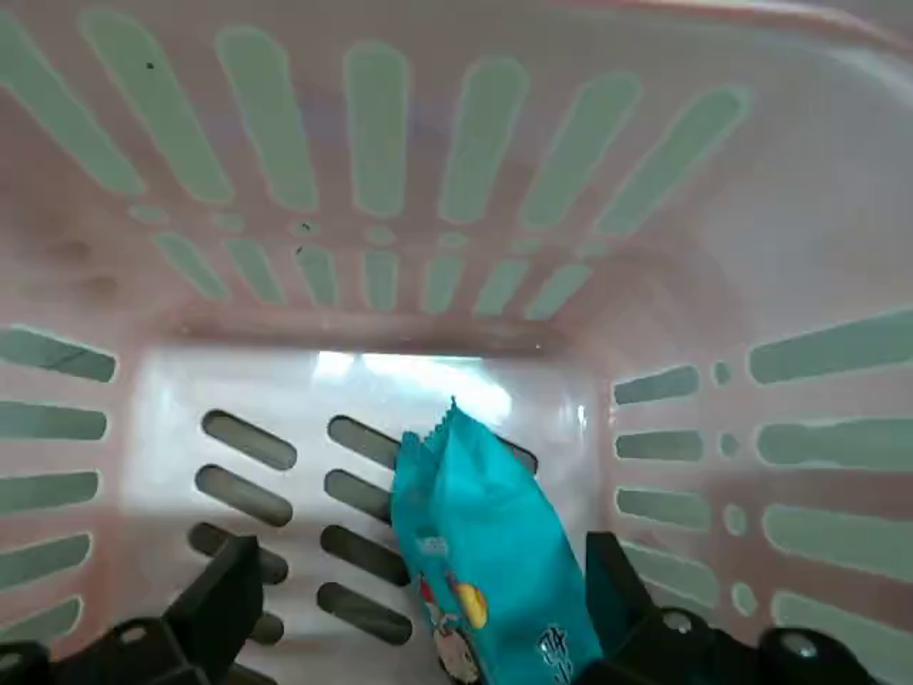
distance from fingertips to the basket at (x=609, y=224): 10cm
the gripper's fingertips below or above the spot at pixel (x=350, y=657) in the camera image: above
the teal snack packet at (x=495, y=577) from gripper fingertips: 3cm
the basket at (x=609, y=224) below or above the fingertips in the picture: above
